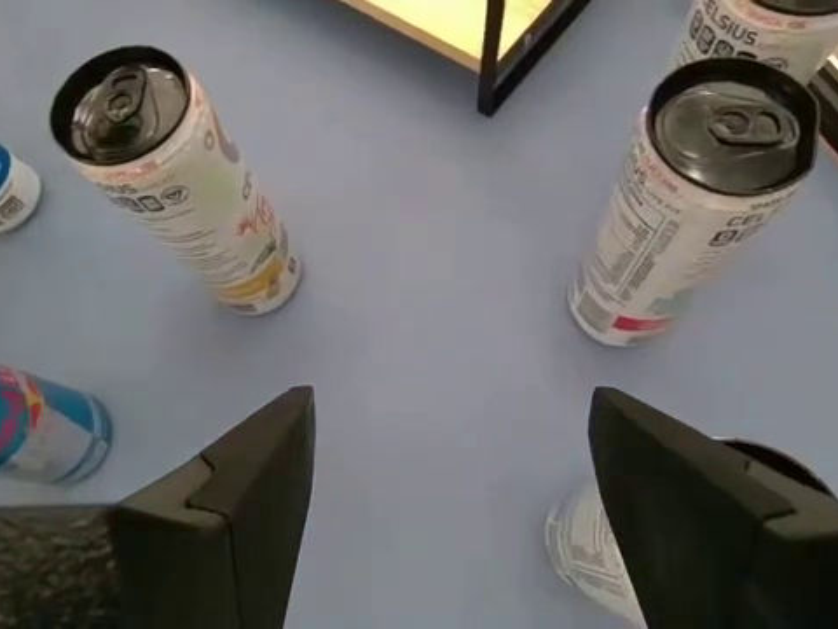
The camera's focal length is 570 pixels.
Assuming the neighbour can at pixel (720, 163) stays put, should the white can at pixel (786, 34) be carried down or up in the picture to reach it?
down
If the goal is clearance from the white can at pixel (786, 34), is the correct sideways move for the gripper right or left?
left
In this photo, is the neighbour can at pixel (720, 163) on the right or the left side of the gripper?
right
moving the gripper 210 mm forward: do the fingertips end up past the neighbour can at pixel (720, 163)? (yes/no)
Yes
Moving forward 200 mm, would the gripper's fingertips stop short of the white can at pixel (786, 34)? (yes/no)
No
